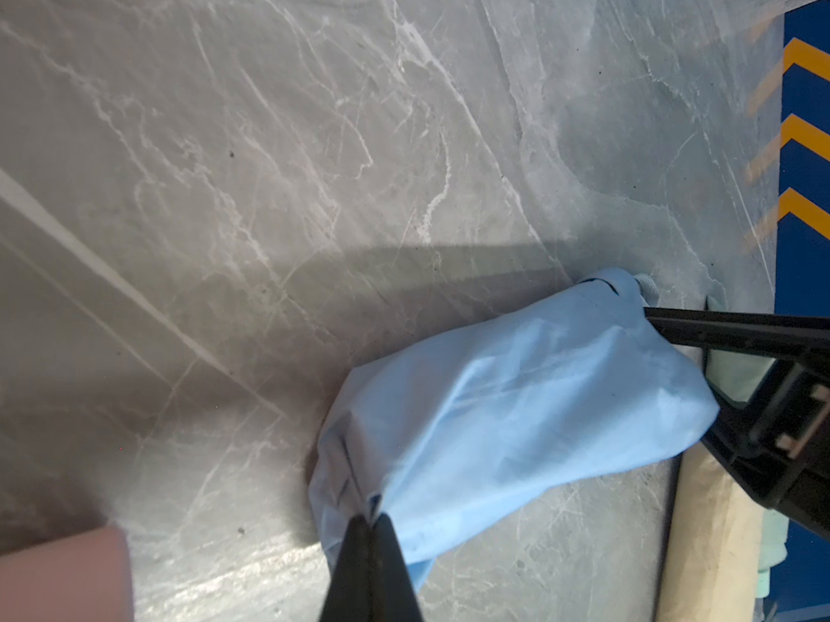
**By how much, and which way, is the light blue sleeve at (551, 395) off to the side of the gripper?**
About 6.2cm right.

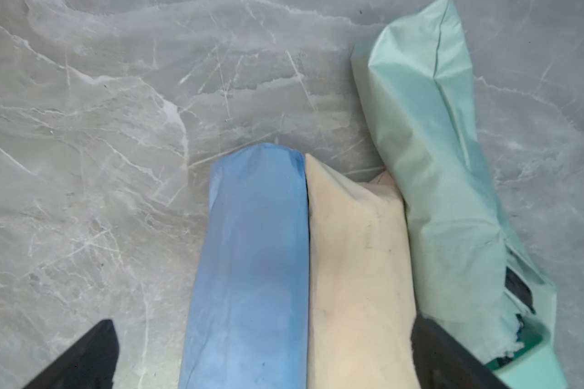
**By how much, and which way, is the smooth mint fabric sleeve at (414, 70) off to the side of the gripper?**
About 8.8cm right.

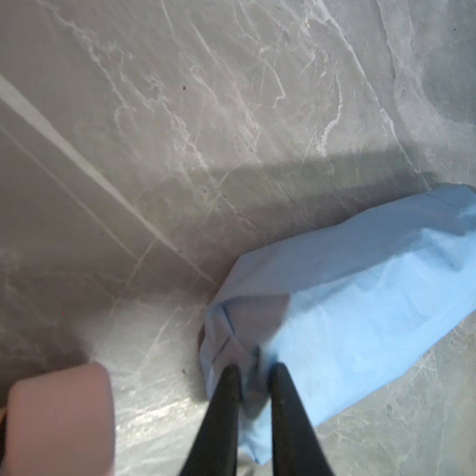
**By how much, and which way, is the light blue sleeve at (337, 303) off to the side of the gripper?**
About 2.8cm right.

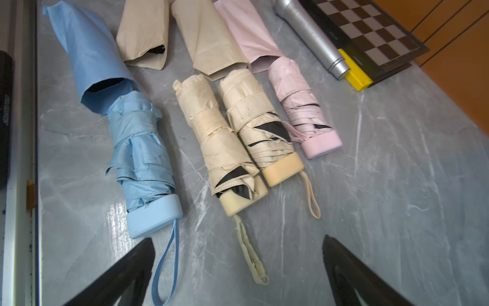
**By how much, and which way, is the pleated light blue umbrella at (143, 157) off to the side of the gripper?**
About 10.5cm left.

